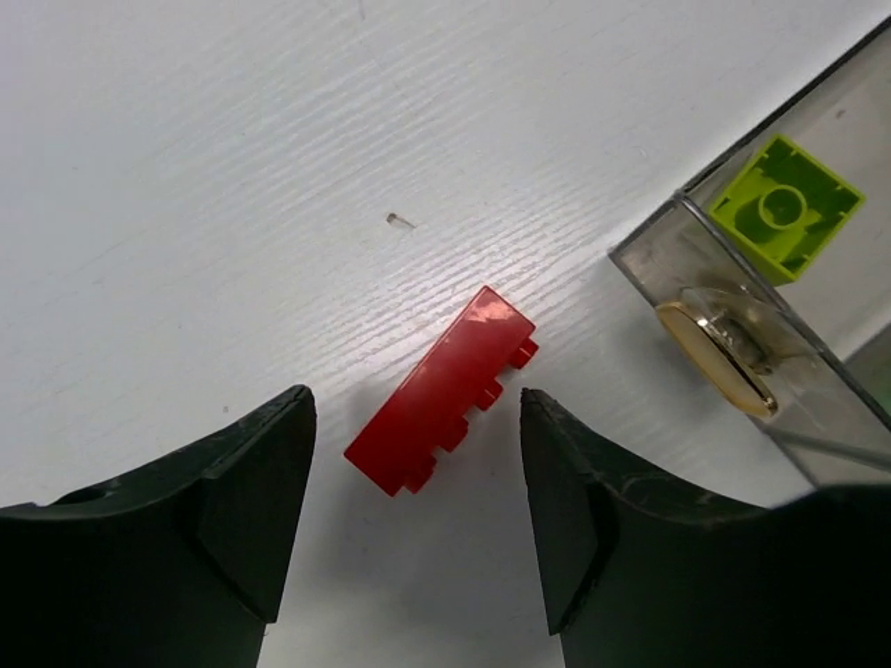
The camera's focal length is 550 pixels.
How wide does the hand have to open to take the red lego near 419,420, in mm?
19 mm
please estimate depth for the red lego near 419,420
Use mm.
153 mm
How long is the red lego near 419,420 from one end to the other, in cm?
6.3 cm
